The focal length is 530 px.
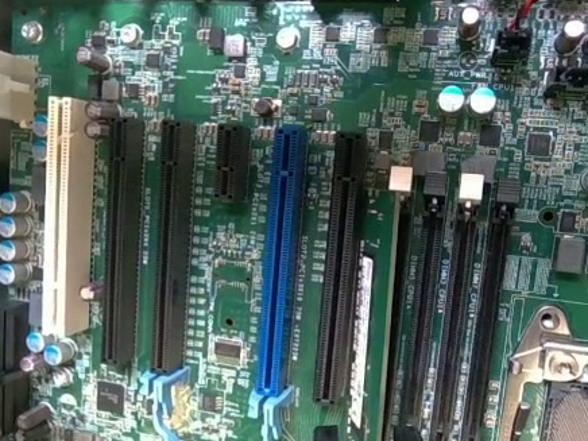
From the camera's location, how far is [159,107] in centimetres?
19.8

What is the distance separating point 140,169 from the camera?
199 millimetres

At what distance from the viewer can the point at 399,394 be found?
17.6cm

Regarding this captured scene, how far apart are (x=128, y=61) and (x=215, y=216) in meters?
0.065

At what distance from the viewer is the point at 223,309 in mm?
195

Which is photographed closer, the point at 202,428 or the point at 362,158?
the point at 362,158

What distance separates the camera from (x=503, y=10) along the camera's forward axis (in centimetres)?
16.2

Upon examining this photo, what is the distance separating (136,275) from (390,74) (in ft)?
0.384

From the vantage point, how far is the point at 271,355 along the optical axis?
0.598 feet

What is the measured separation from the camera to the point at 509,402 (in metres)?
0.166

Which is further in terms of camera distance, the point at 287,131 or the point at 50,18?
the point at 50,18

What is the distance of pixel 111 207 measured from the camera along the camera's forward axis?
193mm

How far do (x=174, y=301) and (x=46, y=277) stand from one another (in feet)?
0.156

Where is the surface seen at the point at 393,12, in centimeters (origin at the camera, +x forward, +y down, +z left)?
(17.2, -6.7, -3.2)

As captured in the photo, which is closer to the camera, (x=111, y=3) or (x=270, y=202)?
(x=270, y=202)

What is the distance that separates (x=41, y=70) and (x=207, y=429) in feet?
0.494

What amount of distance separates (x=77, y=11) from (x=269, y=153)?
0.092m

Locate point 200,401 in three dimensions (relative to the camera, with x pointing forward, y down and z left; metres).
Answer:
(0.199, 0.068, 0.035)

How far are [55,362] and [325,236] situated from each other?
0.383 ft

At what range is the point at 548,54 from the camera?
0.159 m

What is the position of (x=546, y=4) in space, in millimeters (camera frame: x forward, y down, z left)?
(158, -65, -77)
